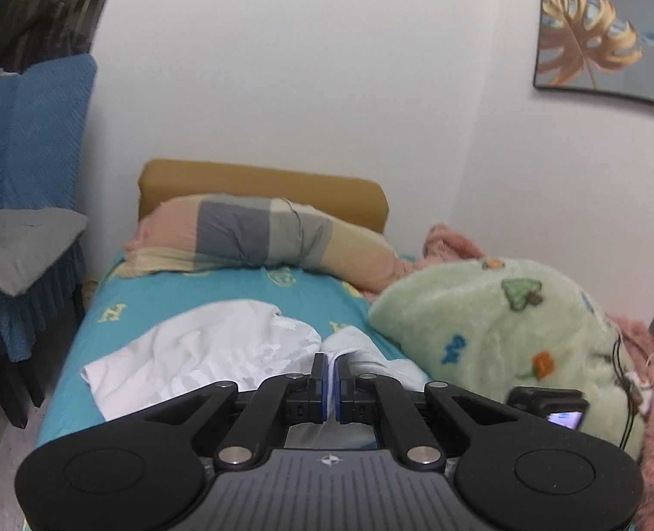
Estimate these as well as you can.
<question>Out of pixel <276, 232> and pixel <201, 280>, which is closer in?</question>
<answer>pixel <201, 280></answer>
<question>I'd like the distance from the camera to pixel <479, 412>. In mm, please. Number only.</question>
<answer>76</answer>
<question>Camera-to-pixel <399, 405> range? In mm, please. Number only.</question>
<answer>81</answer>
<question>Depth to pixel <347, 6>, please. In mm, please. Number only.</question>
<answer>874</answer>
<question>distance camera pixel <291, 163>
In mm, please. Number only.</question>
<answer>1071</answer>
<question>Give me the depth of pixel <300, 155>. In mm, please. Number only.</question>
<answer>1070</answer>
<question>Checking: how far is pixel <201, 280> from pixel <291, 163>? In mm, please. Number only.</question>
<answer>610</answer>
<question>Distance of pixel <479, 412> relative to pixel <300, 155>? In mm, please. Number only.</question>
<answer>1089</answer>
